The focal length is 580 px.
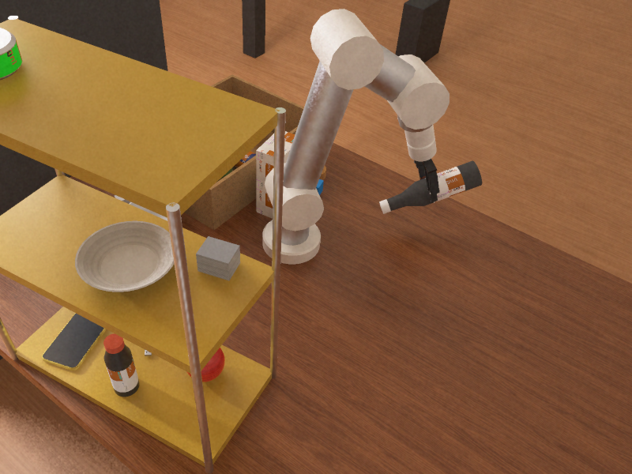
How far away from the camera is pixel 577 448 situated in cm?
101.0

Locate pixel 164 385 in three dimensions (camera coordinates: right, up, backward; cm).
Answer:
(-26.6, -26.1, -102.6)

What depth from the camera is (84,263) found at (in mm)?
831

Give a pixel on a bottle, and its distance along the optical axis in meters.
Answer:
(446, 187), 1.310 meters

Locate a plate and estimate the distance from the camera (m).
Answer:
(125, 256), 0.864 m

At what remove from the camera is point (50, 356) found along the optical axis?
1042 millimetres

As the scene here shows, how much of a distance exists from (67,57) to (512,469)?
922 millimetres

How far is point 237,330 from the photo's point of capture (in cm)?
114.2

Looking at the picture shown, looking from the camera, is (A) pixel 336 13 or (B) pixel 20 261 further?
(A) pixel 336 13

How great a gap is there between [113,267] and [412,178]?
2034 millimetres

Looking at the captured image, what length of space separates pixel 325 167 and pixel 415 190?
0.279m

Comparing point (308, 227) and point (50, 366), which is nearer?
point (50, 366)

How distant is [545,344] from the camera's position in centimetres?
116.7

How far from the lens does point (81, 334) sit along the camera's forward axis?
1.080 m

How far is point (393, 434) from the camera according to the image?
1.006m

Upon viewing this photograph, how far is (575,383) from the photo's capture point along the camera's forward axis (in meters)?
1.105

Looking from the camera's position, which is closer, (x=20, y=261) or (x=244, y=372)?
(x=20, y=261)

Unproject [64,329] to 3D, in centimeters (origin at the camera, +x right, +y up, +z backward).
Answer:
(-46.9, -17.2, -108.7)

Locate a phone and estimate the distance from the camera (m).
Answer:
(73,343), 1.066 m

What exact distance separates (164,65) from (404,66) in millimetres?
1087
